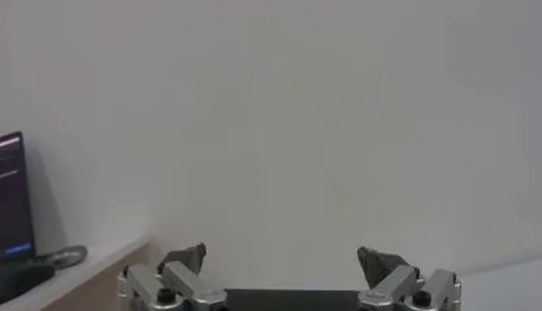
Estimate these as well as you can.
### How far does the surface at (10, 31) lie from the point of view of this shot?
76.2cm

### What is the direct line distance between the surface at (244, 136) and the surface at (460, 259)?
41.7cm

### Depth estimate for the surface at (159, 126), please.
71.7cm

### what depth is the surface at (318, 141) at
66.4cm

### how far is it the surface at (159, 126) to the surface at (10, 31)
37.1cm

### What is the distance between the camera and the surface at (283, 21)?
65.6cm

